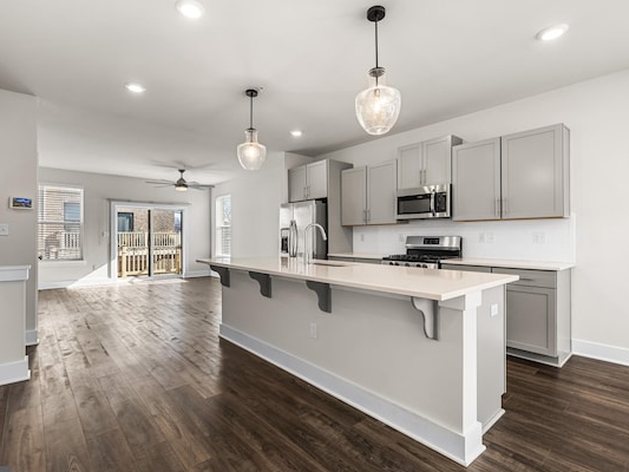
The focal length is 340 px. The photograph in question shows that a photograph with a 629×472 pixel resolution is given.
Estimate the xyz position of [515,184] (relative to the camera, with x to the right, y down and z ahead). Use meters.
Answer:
(2.00, -0.51, 3.42)

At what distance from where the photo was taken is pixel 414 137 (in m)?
4.63

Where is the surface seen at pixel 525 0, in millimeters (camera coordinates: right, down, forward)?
(1329, -1482, 2175)

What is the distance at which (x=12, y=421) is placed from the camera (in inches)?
78.7

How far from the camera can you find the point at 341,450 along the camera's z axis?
5.81 ft

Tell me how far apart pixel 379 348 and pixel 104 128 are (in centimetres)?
467

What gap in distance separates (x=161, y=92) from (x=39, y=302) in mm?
4653

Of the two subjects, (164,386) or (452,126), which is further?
(452,126)

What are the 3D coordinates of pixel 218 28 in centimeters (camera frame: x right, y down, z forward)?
(-69, -148, 242)

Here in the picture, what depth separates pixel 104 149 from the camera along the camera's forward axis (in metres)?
5.65

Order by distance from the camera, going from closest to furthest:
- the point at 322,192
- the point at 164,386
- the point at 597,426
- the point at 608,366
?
the point at 597,426
the point at 164,386
the point at 608,366
the point at 322,192

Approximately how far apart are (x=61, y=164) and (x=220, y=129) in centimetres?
435

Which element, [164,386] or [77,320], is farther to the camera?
[77,320]

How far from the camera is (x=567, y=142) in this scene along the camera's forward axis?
329 centimetres

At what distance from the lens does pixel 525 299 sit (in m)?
3.10

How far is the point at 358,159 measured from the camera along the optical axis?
542 cm

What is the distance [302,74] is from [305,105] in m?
0.72

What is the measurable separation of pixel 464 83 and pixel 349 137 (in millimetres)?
1995

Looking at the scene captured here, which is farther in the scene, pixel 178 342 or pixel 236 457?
pixel 178 342

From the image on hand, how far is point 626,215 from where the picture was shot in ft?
10.0

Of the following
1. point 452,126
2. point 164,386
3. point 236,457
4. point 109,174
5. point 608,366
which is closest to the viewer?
point 236,457

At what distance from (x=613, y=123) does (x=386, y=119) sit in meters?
2.43

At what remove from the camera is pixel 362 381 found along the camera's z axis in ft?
7.32
